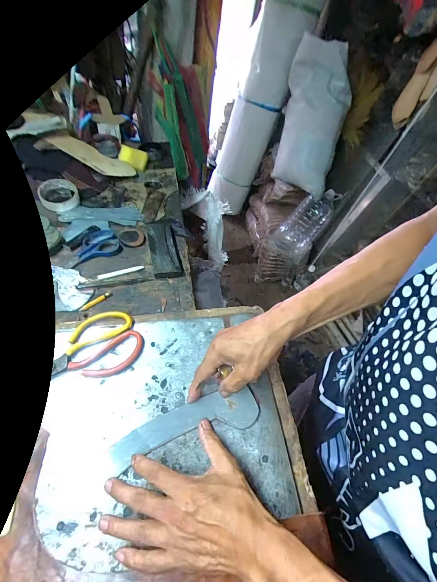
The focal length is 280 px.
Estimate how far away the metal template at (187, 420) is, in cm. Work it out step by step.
Edge pixels: (107, 456), (256, 401)
True span ≈ 19.9 cm
Apparent span = √((256 - 107)² + (456 - 401)²) = 159 px
Distance from the camera = focal length · true span / apparent span = 280 · 19.9 / 159 = 35.0 cm
